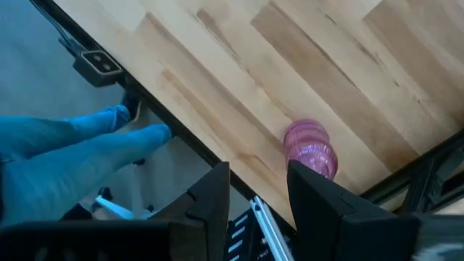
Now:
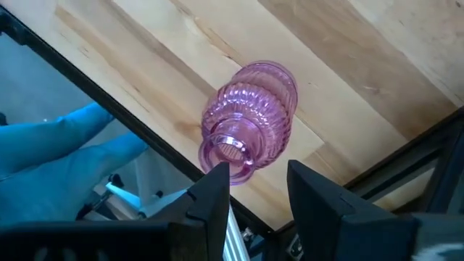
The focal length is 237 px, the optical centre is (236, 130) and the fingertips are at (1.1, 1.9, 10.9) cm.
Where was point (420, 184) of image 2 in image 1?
[399, 201]
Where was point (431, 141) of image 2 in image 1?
[406, 174]
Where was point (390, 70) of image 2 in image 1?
[383, 131]
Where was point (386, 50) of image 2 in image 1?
[381, 120]
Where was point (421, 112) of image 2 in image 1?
[399, 157]
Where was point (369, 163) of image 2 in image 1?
[367, 186]
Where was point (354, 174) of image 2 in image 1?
[357, 193]
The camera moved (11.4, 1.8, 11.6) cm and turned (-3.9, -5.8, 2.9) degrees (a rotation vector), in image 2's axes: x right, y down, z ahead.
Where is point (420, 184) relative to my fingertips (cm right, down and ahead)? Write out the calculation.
Same point in image 1: (399, 201)
Lens distortion: small
Corrected for the turn = (399, 201) rotated by (3.9, 5.8, -2.9) degrees = (437, 179)
Disparity in x = 437 - 420 = 17 px
Pixels from centre = 437 - 236 = 201 px
Depth = (focal length * move right - pixels from centre * move ahead) / disparity = (237 * 11.4 - 201 * 11.6) / 17 = (2701.8 - 2331.6) / 17 = 370.2 / 17 = 21.8 cm
Right of the camera ≈ 17.2 cm
Down from the camera ≈ 5.0 cm
From the fingertips = (right, down, depth) - fingertips = (17.2, 5.0, 21.8) - (1.1, 1.9, 10.9) = (16.1, 3.1, 10.9) cm
Between the fingers? no
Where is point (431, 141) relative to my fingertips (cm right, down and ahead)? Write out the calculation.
Same point in image 1: (406, 174)
Lens distortion: small, but there's too little parallax to triangulate reliably
Depth ≈ 20.0 cm
Right of the camera ≈ 16.7 cm
Down from the camera ≈ 0.9 cm
From the fingertips = (right, down, depth) - fingertips = (16.7, 0.9, 20.0) - (1.1, 1.9, 10.9) = (15.6, -1.0, 9.1) cm
Between the fingers? no
